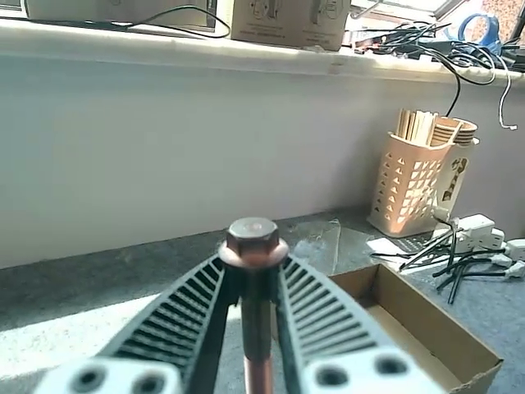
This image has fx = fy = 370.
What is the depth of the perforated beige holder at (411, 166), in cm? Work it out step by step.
Real size ≈ 9.2 cm
Edge pixels: (377, 180), (435, 193)
Size in pixels = √((435 - 377)² + (193 - 180)²) = 59 px
Distance from the camera = focal length × real size / size in pixels = 370 × 9.2 / 59 = 57.7 cm
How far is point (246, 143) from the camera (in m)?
0.53
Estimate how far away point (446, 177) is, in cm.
60.1
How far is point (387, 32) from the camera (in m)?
0.70
